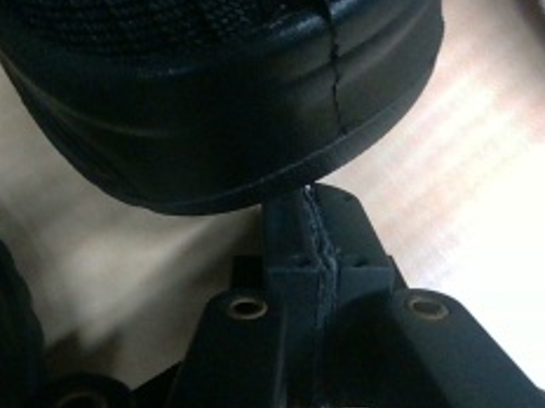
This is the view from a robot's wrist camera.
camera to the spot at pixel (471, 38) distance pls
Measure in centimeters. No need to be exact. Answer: Somewhere near 13 centimeters.
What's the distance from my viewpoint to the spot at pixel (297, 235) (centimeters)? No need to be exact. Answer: The spot at pixel (297, 235) sits about 8 centimeters away.
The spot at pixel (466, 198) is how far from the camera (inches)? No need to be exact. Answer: I'd estimate 5 inches.
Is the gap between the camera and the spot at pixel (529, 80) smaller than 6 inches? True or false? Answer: True
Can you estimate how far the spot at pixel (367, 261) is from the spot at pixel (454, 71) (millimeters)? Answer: roughly 71 millimeters
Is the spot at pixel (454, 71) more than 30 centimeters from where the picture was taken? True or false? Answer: False
